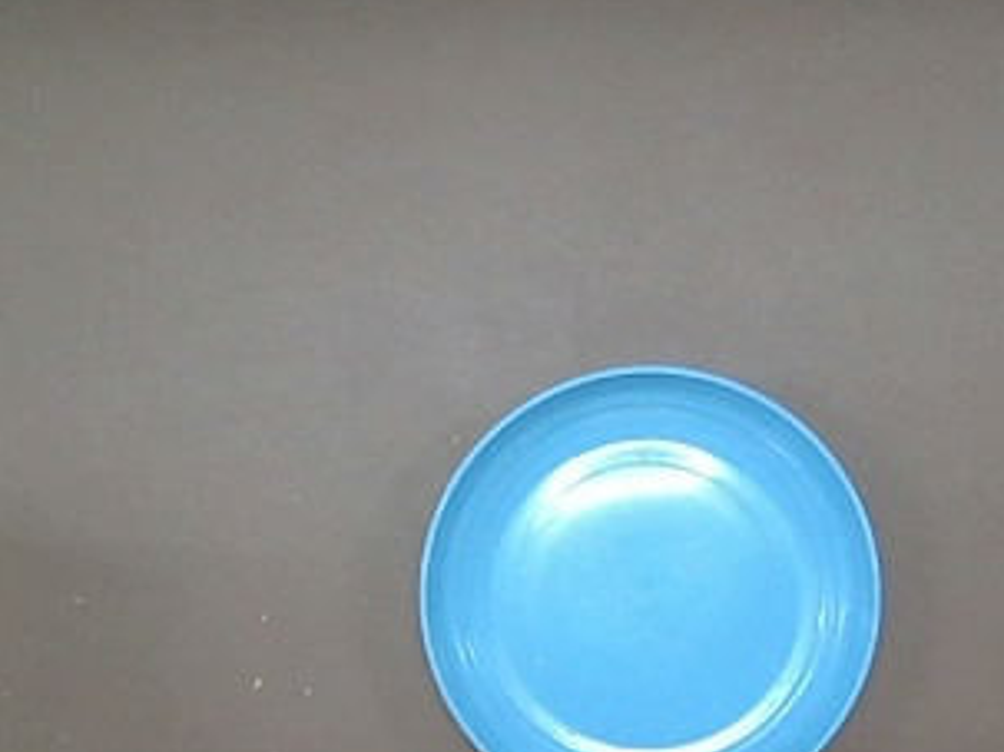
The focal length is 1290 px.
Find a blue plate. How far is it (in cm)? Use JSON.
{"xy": [647, 554], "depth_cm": 56.9}
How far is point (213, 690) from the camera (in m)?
0.583
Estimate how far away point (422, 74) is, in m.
0.579
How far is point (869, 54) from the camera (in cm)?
57.5
